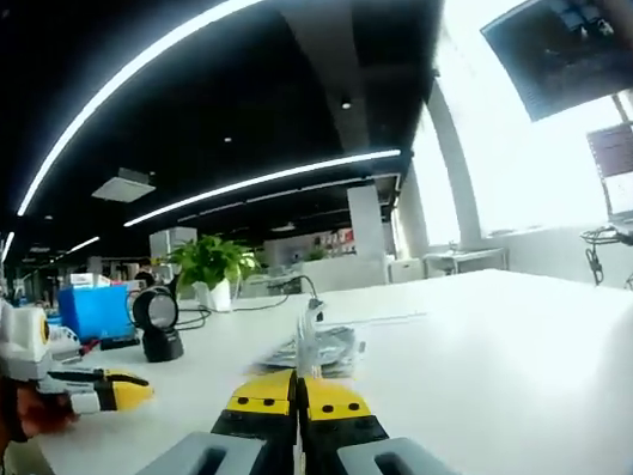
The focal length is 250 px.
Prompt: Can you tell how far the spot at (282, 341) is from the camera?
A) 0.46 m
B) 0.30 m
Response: A) 0.46 m

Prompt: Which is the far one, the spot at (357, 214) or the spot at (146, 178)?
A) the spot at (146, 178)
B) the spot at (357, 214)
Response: B) the spot at (357, 214)

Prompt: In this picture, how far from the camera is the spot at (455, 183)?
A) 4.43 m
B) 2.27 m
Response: B) 2.27 m

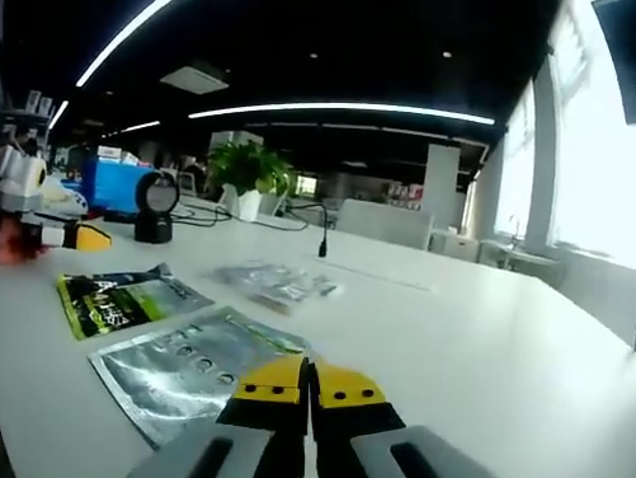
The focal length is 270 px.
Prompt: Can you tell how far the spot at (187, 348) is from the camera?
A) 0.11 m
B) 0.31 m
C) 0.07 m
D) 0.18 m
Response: D) 0.18 m

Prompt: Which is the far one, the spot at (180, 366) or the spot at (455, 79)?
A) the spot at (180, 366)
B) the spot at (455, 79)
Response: B) the spot at (455, 79)

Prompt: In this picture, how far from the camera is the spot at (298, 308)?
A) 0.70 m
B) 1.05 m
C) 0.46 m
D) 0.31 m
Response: D) 0.31 m

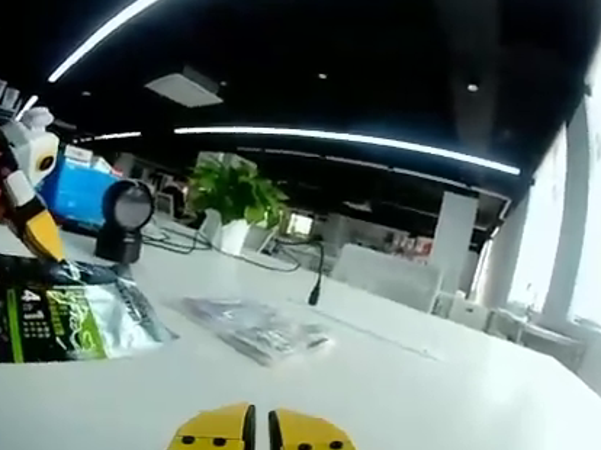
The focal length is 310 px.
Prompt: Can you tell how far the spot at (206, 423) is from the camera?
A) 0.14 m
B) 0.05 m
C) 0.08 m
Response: C) 0.08 m

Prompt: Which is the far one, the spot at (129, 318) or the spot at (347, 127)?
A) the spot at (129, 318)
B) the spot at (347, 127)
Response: B) the spot at (347, 127)

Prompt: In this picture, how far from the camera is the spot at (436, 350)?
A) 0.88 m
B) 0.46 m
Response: B) 0.46 m

